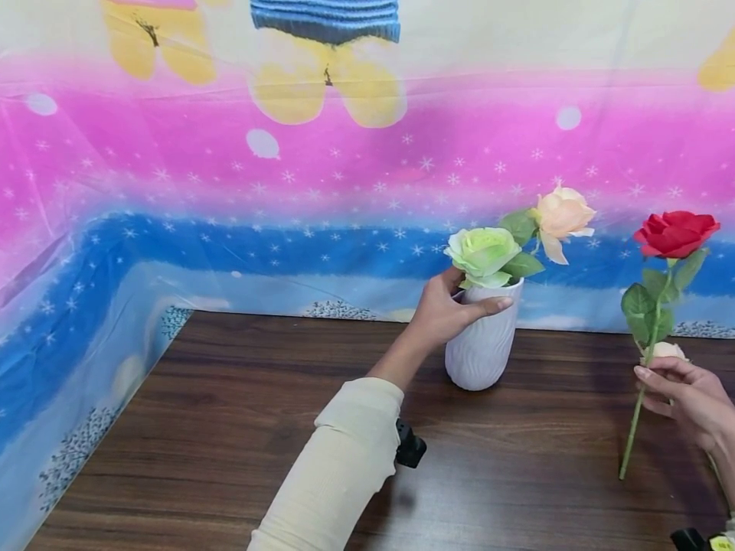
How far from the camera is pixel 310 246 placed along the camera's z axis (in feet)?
1.96

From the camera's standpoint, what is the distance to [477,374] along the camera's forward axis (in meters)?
0.52

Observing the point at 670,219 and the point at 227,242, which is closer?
the point at 670,219

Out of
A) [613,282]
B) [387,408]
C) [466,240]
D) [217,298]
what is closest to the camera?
[387,408]

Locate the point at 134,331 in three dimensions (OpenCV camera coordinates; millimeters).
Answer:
(-367, 99, 660)

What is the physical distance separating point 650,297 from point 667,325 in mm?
41

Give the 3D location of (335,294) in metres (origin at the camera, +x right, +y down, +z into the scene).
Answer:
(-0.053, 0.036, 0.670)

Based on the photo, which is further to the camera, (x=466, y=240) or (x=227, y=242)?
(x=227, y=242)

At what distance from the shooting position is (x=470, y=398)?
574 mm

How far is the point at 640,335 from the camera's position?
0.43m

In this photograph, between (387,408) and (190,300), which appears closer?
(387,408)

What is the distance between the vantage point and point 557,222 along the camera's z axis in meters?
0.39

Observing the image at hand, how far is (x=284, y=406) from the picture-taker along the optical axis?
1.904ft

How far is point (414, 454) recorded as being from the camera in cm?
38.5

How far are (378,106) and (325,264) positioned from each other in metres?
0.28

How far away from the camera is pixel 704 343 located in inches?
24.45

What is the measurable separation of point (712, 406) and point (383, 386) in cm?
35.6

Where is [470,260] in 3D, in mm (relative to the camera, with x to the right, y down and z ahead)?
(107, -17, 389)

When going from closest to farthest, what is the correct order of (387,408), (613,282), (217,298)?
(387,408)
(613,282)
(217,298)

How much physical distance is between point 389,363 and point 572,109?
0.37m

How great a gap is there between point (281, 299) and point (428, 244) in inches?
11.34

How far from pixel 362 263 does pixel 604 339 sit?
1.491 ft

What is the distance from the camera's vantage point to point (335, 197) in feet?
1.71
